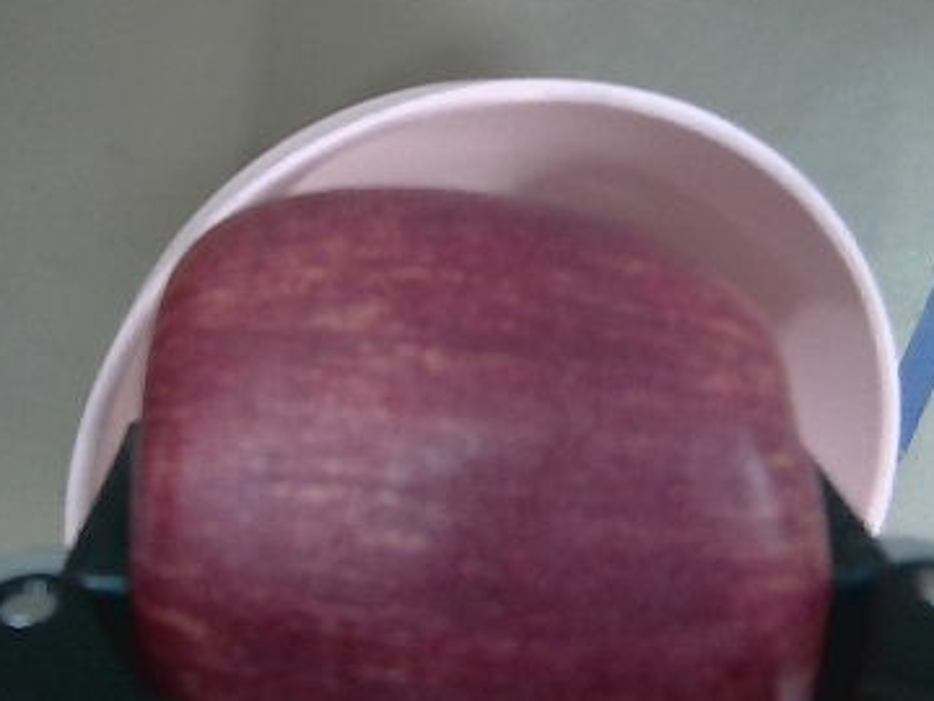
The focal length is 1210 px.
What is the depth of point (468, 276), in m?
0.120
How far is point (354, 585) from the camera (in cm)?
10.5
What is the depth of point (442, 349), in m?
0.114
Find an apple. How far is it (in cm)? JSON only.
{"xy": [478, 538], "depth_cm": 10.7}
